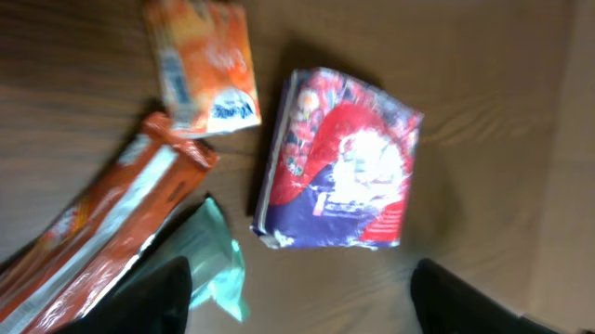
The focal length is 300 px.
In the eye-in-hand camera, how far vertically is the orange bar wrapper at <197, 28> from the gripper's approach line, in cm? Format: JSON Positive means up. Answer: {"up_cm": 6.9}
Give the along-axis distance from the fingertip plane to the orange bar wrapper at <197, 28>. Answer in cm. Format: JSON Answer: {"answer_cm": 10.5}
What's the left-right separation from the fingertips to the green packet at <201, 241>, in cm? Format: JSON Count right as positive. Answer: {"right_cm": -6.1}
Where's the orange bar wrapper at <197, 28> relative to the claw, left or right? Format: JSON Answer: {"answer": "left"}
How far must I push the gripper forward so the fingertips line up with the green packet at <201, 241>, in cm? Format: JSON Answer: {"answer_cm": 7.7}
